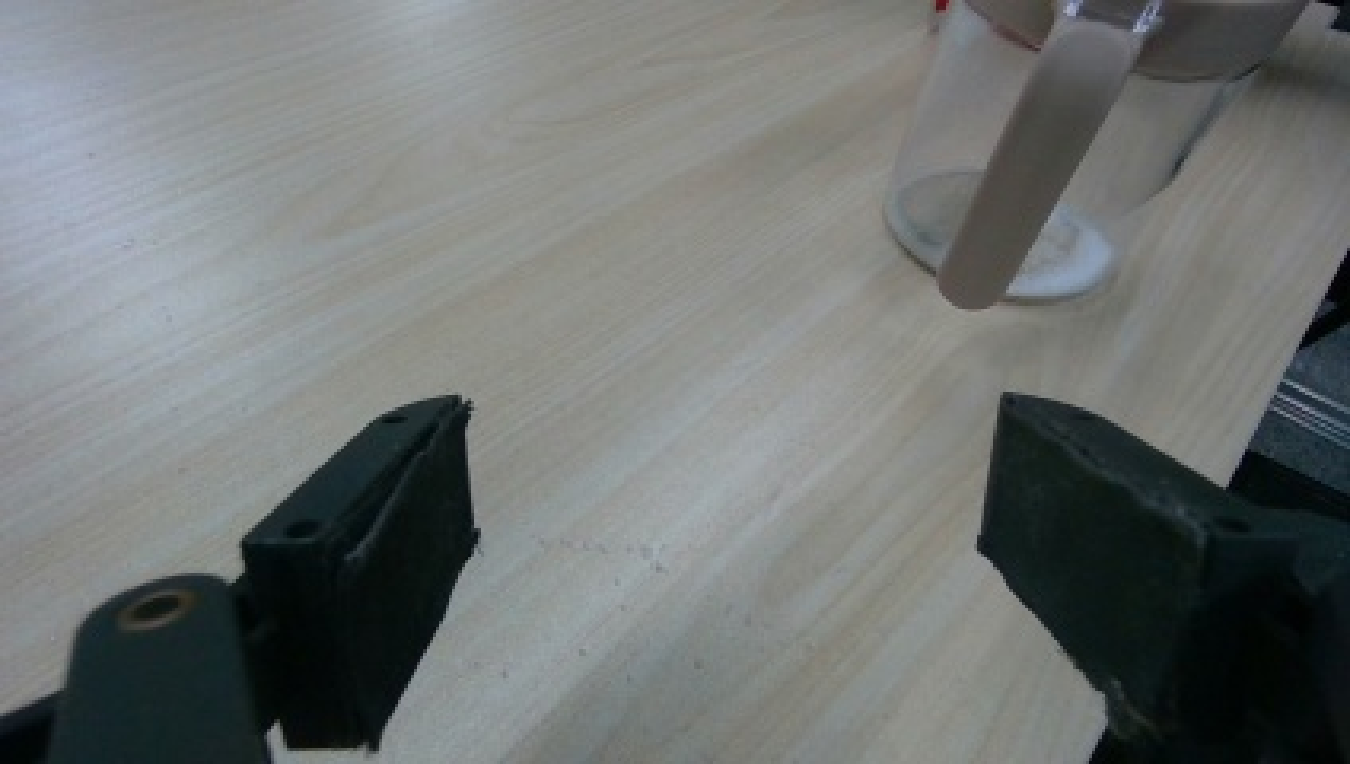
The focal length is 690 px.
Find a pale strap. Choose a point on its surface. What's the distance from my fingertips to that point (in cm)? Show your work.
Where the fingertips would meet: at (734, 428), depth ~ 11.4 cm
Pale strap: at (1033, 157), depth ~ 15.5 cm
Forward = object depth - fingertip depth = 15.5 - 11.4 = 4.1 cm
Right of the fingertips ~ 7.1 cm
Down from the fingertips ~ -5.8 cm
Total distance = sqrt(forward**2 + right**2 + down**2) = sqrt(4.1**2 + 7.1**2 + (-5.8)**2) = 10.0 cm
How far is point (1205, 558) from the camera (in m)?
0.061
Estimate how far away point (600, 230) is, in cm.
23.1
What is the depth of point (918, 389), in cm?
19.6
